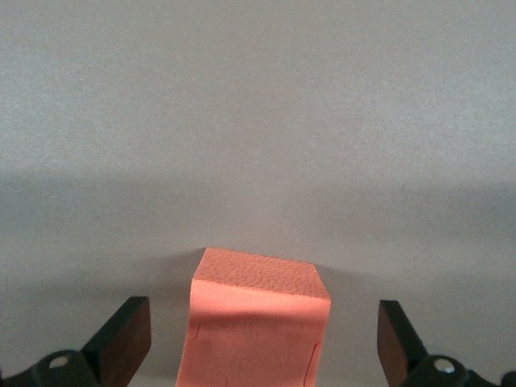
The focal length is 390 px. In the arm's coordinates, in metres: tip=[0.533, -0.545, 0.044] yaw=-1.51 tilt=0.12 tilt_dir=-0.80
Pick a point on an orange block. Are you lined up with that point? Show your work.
Orange block: pixel (256, 286)
Where the gripper would land: (264, 321)
Gap right in the picture ≈ -0.003 m
Gap up in the picture ≈ 0.018 m
Picture right, in the arm's axes = (cos(yaw), sin(yaw)) = (cos(-1.51), sin(-1.51)) = (0.061, -0.998)
Picture up, in the arm's axes = (-sin(yaw), cos(yaw)) = (0.998, 0.061)
Move = gap right × picture right + gap up × picture up = -0.003 × (0.061, -0.998) + 0.018 × (0.998, 0.061) = (0.018, 0.004) m
Target = tip + move = (0.533, -0.545) + (0.018, 0.004) = (0.551, -0.541) m
Distance to move = √(0.018² + 0.004²) = 0.018 m
Lined up (within 0.02 m)? 0.018 < 0.02, so yes
